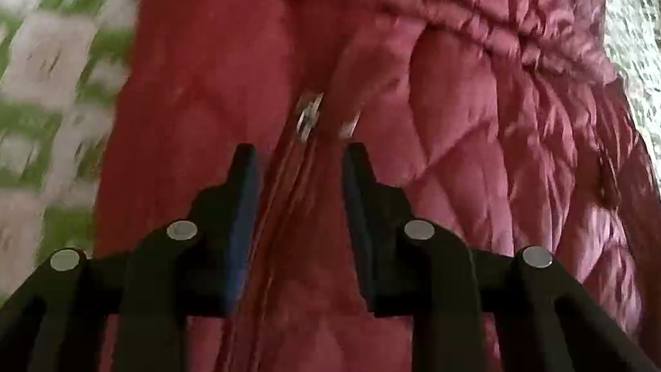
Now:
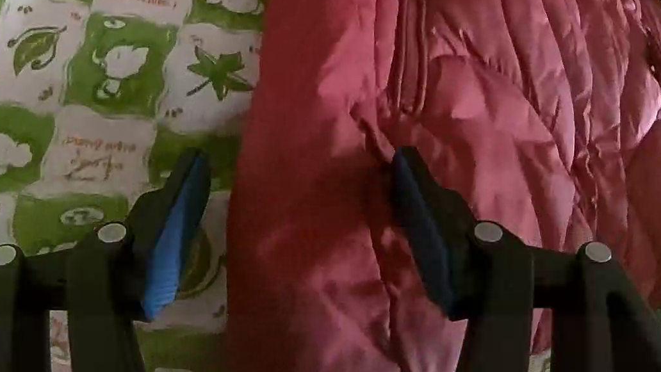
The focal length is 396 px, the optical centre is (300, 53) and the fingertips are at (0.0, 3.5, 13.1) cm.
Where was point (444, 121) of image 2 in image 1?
out of view
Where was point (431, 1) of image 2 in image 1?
[282, 264]
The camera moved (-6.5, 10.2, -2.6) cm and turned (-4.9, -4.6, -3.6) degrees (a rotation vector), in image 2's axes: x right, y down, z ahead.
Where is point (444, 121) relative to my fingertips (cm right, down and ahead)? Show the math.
In image 1: out of view, so can't triangulate
Depth ≈ 14.2 cm
Right of the camera ≈ 5.5 cm
Down from the camera ≈ 2.6 cm
From the fingertips = (right, down, depth) − fingertips = (5.5, 2.6, 14.2) − (0.0, 3.5, 13.1) = (5.5, -0.9, 1.1) cm
Between the fingers? no
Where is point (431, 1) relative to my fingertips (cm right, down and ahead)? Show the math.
In image 1: (282, 264)
Lens distortion: too large to triangulate
Depth ≈ 18.3 cm
Right of the camera ≈ 6.3 cm
Down from the camera ≈ -2.5 cm
From the fingertips = (right, down, depth) − fingertips = (6.3, -2.5, 18.3) − (0.0, 3.5, 13.1) = (6.3, -6.0, 5.2) cm
Between the fingers? no
